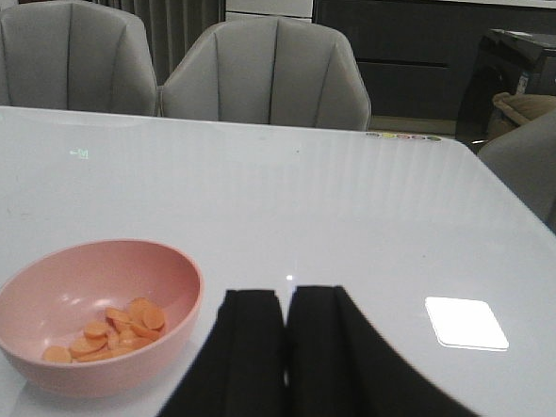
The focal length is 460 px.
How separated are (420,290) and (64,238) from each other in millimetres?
358

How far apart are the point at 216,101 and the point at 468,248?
75.5 cm

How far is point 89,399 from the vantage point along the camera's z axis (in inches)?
12.08

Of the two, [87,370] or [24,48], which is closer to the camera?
[87,370]

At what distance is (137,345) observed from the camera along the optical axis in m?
0.33

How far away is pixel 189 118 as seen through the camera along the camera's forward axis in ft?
3.50

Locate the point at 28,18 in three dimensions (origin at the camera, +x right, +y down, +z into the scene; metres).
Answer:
(-0.587, -0.448, 1.086)

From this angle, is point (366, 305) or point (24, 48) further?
point (24, 48)

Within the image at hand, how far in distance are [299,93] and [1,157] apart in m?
0.66

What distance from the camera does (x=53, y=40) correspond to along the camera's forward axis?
1.11m

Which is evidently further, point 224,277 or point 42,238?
point 42,238

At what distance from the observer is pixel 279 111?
44.63 inches

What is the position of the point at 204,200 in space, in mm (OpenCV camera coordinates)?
(-92, -9, 573)

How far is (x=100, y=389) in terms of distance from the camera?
0.907 ft

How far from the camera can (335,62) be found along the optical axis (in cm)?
105.6

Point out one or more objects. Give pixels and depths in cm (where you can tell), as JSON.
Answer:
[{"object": "dark cabinet", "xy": [531, 71], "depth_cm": 158.9}, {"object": "bowl", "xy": [99, 358]}, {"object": "ham", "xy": [107, 329], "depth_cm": 34.9}]

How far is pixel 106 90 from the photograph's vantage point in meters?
1.11

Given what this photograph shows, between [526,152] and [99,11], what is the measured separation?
97.6 centimetres
